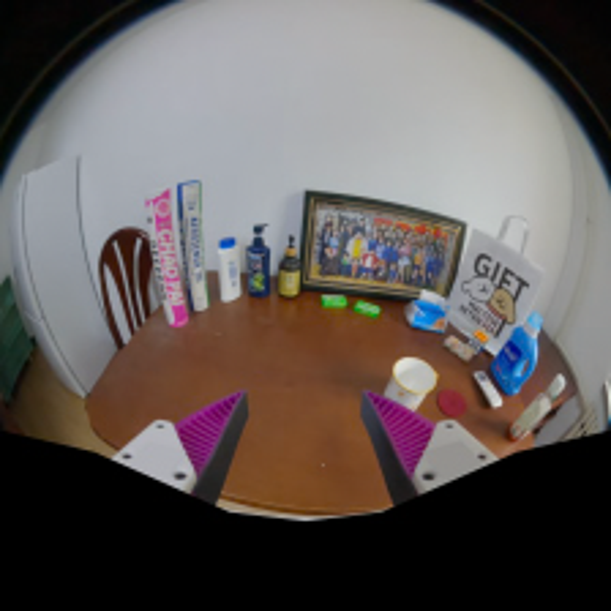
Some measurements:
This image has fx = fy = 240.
Q1. Say the depth of the round wooden table at (274, 383). (Use absent if it's out of view.)
A1. 498mm

Q2. How far away does the point at (473, 421) sit from the point where this was shot?
A2. 410mm

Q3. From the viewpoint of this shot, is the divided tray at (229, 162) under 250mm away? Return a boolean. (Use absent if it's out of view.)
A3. absent

